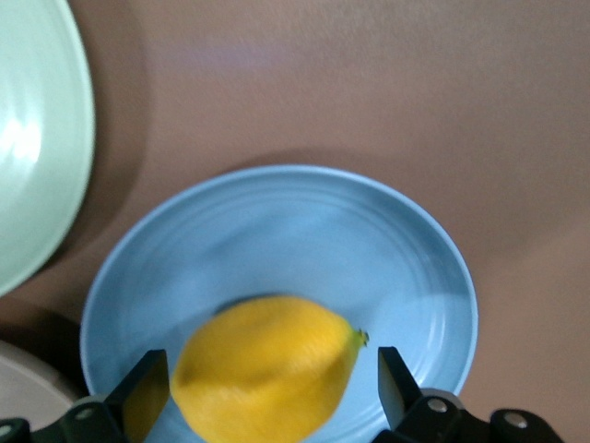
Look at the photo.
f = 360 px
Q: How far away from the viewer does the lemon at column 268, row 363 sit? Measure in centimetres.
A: around 16 centimetres
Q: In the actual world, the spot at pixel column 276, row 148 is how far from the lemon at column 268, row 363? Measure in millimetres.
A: around 99 millimetres
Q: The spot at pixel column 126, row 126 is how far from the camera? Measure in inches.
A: around 6 inches
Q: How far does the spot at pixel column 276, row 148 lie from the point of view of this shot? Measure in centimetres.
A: around 17 centimetres
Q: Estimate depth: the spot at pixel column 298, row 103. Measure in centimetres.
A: around 17 centimetres
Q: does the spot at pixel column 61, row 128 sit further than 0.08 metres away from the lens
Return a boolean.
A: true
